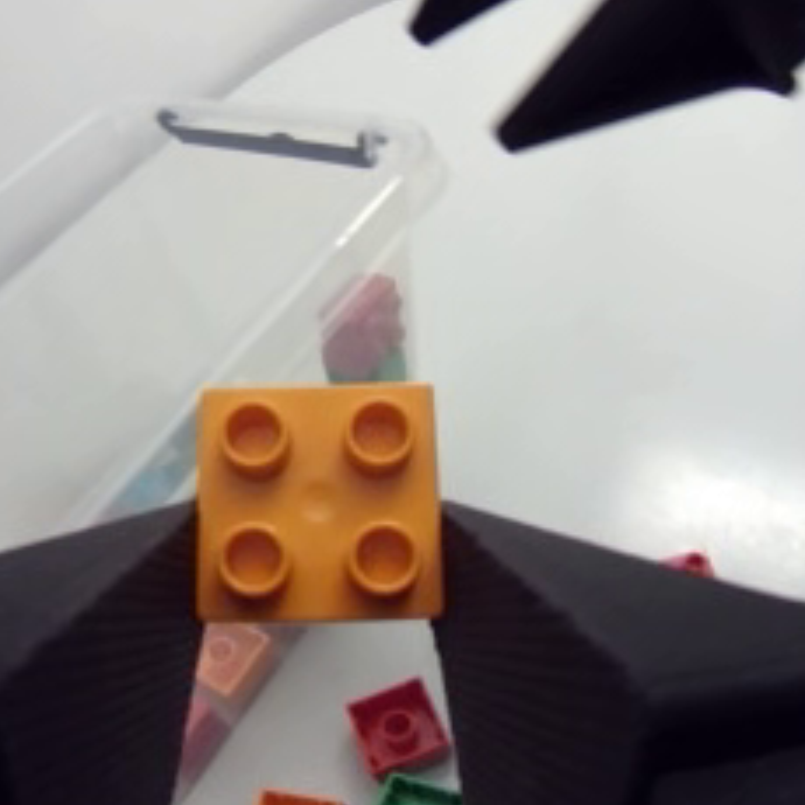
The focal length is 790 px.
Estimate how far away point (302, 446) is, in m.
0.10
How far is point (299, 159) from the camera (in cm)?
33.1
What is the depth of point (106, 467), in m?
0.40
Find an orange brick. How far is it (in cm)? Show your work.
Location: (316, 474)
Opposite edges: (198, 507), (436, 500)
Apparent size = √((436 - 198)² + (507 - 500)²) = 238 px
Real size ≈ 3.1 cm
Depth = focal length · real size / apparent size = 790 · 3.1 / 238 = 10.3 cm
